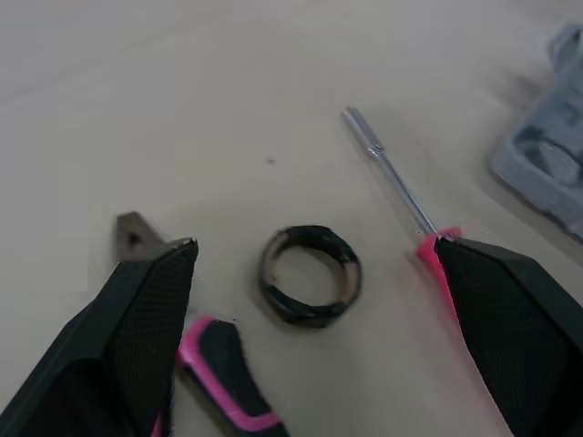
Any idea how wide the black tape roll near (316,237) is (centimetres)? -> 4.2 cm.
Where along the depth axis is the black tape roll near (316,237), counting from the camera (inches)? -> 6.1 in.
